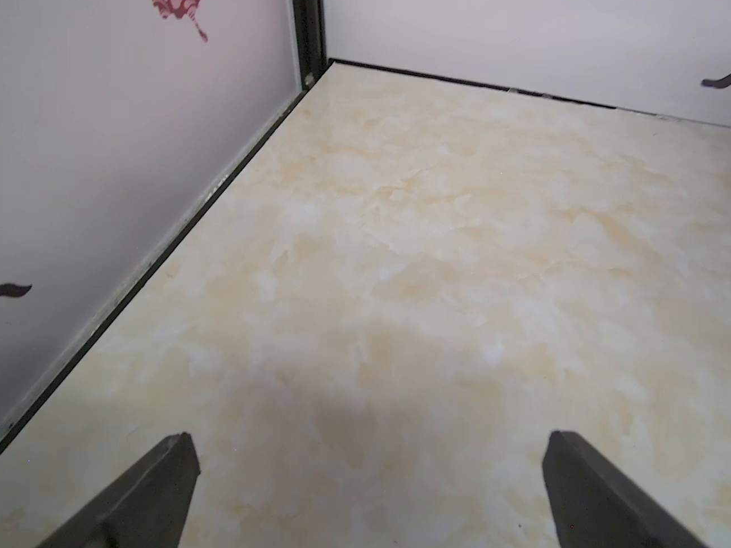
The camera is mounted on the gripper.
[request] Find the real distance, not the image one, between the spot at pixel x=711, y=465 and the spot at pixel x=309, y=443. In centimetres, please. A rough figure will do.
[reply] 20 cm
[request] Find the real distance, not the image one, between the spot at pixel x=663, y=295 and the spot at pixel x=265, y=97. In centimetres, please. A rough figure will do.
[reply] 43 cm
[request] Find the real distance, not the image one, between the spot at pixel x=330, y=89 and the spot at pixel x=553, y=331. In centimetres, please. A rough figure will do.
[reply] 32 cm
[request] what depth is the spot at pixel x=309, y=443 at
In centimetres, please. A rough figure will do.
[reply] I'd estimate 20 cm.
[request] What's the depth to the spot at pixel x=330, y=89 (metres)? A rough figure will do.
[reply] Approximately 0.41 m.
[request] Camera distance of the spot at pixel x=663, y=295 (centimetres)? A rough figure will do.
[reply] 25 cm from the camera.
